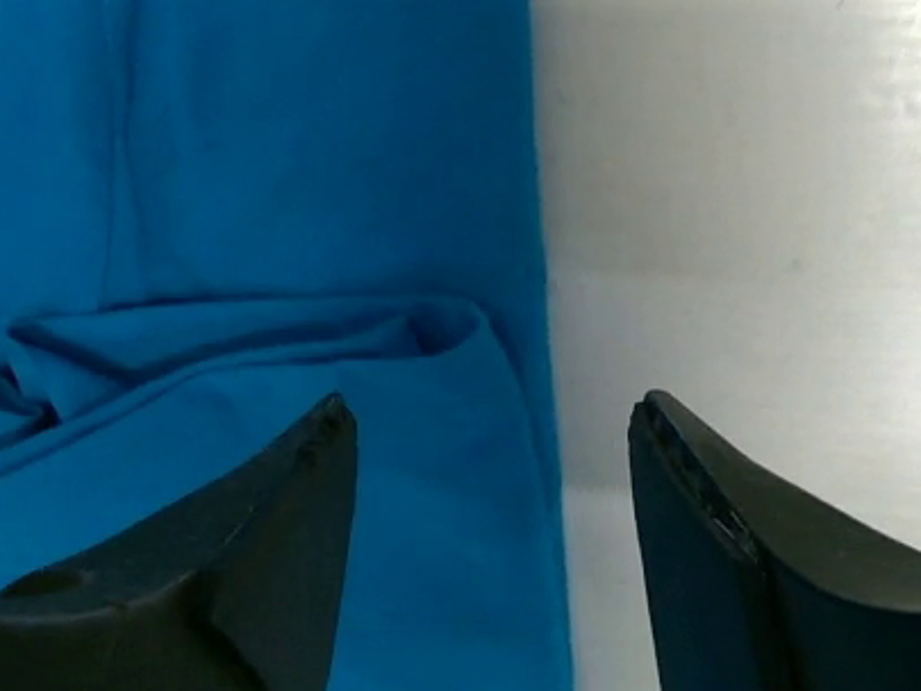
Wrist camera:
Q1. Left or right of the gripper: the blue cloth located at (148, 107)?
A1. For the blue cloth located at (148, 107), it's left.

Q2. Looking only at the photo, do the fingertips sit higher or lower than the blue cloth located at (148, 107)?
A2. The fingertips are lower in the photo.

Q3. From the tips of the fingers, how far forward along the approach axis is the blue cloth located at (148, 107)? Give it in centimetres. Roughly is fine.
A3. 7 cm ahead.

